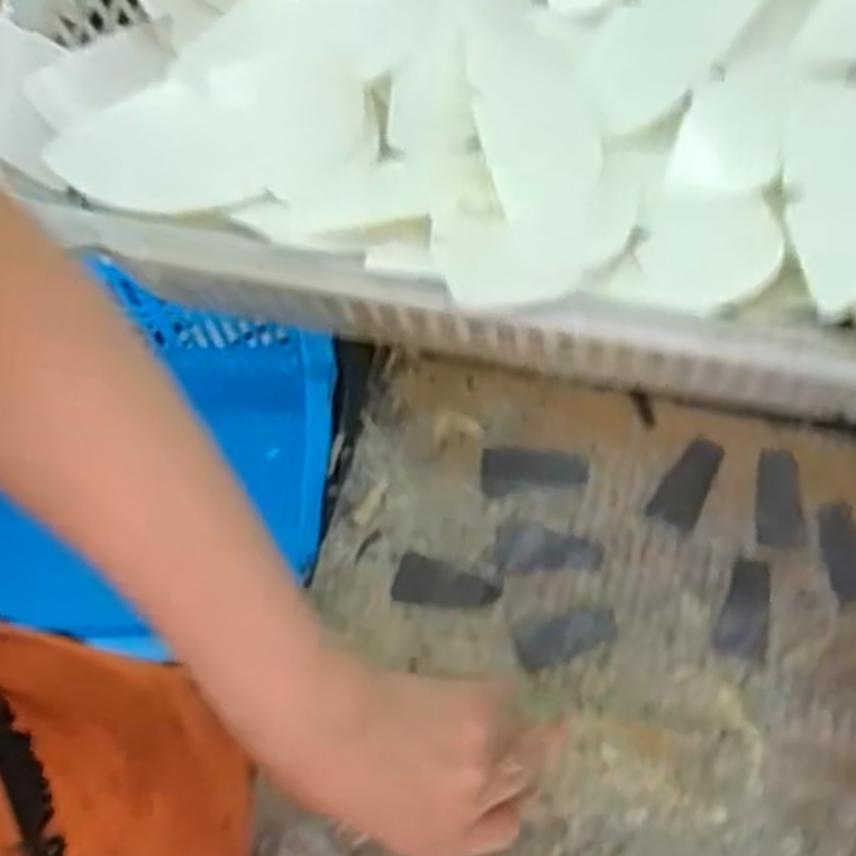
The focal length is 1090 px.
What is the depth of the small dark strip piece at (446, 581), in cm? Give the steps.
Edge pixels: (393, 575), (498, 601)
Real span ≈ 5.6 cm
Span in pixels = √((498 - 393)² + (601 - 575)²) = 108 px
Distance from the camera = focal length × real span / span in pixels = 1090 × 5.6 / 108 = 56.5 cm
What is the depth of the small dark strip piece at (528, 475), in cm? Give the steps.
Edge pixels: (479, 472), (589, 472)
Real span ≈ 5.9 cm
Span in pixels = 589 - 479 = 110 px
Distance from the camera = focal length × real span / span in pixels = 1090 × 5.9 / 110 = 58.5 cm
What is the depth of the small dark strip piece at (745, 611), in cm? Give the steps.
Edge pixels: (748, 558), (740, 662)
Real span ≈ 5.5 cm
Span in pixels = √((748 - 740)² + (662 - 558)²) = 104 px
Distance from the camera = focal length × real span / span in pixels = 1090 × 5.5 / 104 = 57.6 cm
